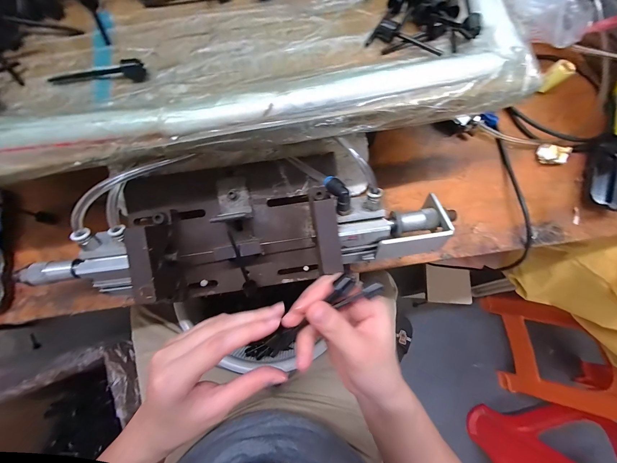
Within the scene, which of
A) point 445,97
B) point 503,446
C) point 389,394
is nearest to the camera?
point 389,394

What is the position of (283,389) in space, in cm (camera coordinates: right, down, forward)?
(-4.4, 27.6, 45.2)

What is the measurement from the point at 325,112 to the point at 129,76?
0.184 meters

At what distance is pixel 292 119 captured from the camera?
0.224 m

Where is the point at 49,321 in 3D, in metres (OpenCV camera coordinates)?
(-1.052, 0.365, 1.054)

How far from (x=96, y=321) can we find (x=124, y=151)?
125.0 cm

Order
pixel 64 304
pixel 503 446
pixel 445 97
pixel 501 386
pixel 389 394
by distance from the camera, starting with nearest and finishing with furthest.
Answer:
pixel 389 394
pixel 445 97
pixel 64 304
pixel 503 446
pixel 501 386

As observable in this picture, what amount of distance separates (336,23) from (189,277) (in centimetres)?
31.2

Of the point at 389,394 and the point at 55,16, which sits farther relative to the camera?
the point at 55,16

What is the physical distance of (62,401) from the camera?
67.5 centimetres

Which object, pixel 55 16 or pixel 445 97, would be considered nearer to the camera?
pixel 445 97

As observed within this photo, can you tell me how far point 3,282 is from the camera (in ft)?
1.063

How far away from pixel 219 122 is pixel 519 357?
1.155 meters

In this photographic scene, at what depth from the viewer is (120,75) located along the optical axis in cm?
23.7

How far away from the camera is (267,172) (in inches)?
12.02

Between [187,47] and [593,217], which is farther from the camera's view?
[593,217]

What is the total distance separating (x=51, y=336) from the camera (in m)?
1.042

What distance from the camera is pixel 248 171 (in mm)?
305

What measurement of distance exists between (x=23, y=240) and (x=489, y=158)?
0.644 metres

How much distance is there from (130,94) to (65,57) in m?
0.080

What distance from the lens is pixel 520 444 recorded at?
78.0 cm

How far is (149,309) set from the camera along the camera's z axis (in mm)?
531

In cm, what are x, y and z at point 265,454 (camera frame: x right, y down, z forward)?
(-5.1, 26.7, 31.1)
